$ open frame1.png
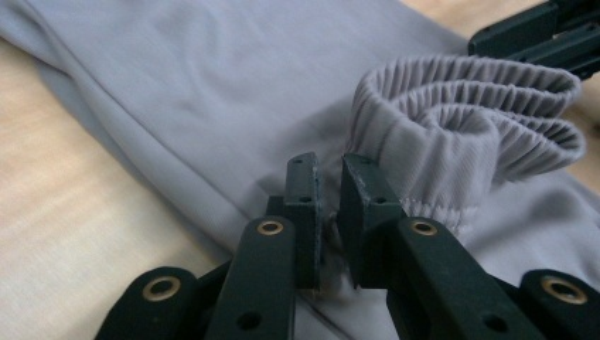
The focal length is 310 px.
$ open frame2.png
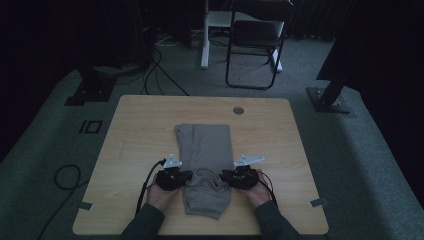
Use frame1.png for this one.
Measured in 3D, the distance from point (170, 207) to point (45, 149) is 5 cm.
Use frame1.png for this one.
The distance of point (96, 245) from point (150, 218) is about 2 cm.
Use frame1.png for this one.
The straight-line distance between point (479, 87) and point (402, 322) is 10 cm.
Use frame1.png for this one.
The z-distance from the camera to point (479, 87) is 12 cm.
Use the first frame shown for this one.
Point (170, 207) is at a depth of 12 cm.
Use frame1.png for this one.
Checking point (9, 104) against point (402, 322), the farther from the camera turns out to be point (9, 104).
